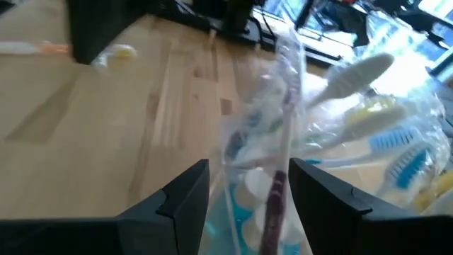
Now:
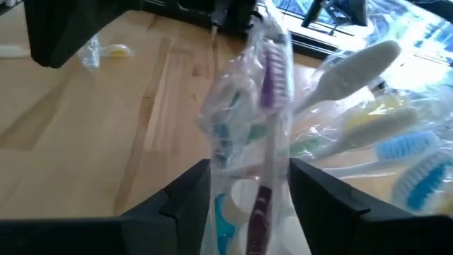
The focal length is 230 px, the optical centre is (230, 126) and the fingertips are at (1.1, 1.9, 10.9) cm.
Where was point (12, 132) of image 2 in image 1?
[27, 126]
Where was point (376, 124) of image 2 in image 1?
[373, 118]
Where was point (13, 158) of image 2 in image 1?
[30, 150]
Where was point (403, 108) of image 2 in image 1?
[395, 106]
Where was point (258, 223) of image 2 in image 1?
[278, 203]
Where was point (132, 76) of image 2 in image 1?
[137, 76]
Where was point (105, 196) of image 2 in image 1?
[119, 188]
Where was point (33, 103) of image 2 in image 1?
[45, 99]
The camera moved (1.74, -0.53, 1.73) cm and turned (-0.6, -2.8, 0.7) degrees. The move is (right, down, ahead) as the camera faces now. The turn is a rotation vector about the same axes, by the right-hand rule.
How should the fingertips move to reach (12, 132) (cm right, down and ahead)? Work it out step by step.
Same point in image 1: (27, 126)
Lens distortion: small
Without the rotation = (27, 126) rotated by (0.6, 2.8, -0.7) degrees = (46, 126)
Disparity in x = 46 - 12 = 34 px
Pixels from centre = 46 - 230 = -184 px
Depth = (focal length * move right - pixels from centre * move ahead) / disparity = (230 * 1.74 - (-184) * 1.73) / 34 = (400.2 - (-318.32)) / 34 = 718.52 / 34 = 21.1 cm
Right of the camera ≈ -20.3 cm
Down from the camera ≈ 0.6 cm
From the fingertips = (right, down, depth) - fingertips = (-20.3, 0.6, 21.1) - (1.1, 1.9, 10.9) = (-21.4, -1.3, 10.2) cm
Between the fingers? no
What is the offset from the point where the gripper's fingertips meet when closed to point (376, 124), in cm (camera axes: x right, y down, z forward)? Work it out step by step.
Same point in image 1: (373, 118)
Lens distortion: small, but the point shifts too little to triangulate reliably
Depth ≈ 9.6 cm
Right of the camera = (x - centre x) * depth / focal length = (376 - 230) * 9.6 / 230 = 6.1 cm
Down from the camera = (y - centre y) * depth / focal length = (124 - 126) * 9.6 / 230 = -0.1 cm
From the fingertips = (right, down, depth) - fingertips = (6.1, -0.1, 9.6) - (1.1, 1.9, 10.9) = (5.0, -2.0, -1.3) cm
Between the fingers? no
